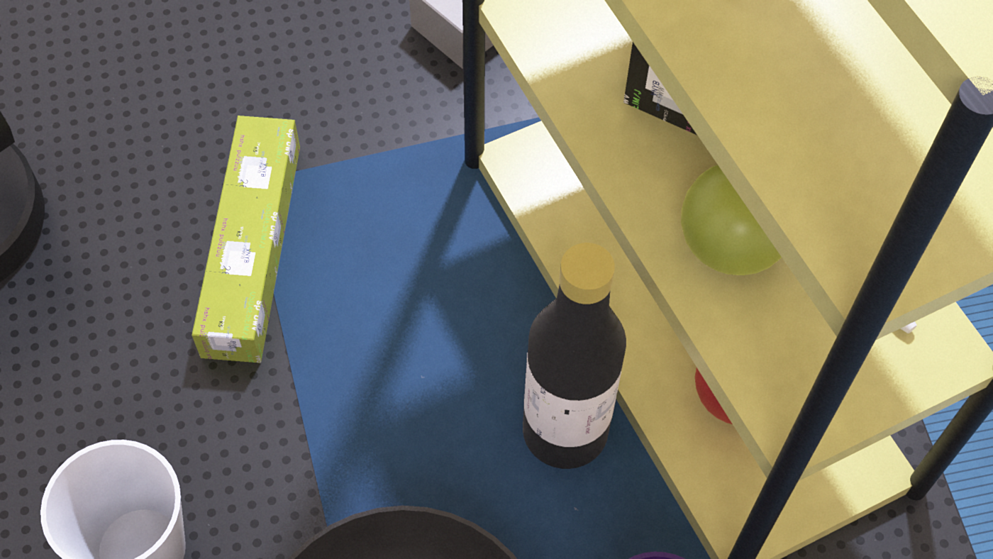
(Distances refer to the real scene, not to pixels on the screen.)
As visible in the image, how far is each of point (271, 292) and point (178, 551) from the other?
20.7cm

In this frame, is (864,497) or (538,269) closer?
(864,497)

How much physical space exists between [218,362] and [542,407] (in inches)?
9.99

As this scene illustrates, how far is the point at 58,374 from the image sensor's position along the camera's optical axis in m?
1.007

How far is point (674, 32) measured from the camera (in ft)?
2.281

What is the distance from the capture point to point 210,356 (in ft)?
3.314

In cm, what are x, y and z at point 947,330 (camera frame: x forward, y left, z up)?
(81.5, -25.9, -3.0)

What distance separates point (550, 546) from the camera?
3.114ft

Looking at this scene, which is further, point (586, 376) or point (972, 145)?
point (586, 376)

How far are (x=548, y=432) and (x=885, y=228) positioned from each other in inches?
13.49

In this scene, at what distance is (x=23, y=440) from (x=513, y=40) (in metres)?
0.435

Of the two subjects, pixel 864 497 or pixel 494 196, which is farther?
pixel 494 196

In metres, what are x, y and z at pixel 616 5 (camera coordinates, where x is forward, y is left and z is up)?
(0.714, -0.060, 0.138)

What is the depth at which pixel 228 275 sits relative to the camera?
1.004m

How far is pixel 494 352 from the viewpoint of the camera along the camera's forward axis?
1.018 metres

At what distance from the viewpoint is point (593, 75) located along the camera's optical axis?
2.953 feet

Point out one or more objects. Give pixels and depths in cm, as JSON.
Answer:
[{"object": "bottle", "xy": [574, 363], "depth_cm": 84.3}]

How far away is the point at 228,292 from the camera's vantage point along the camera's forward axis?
39.28 inches
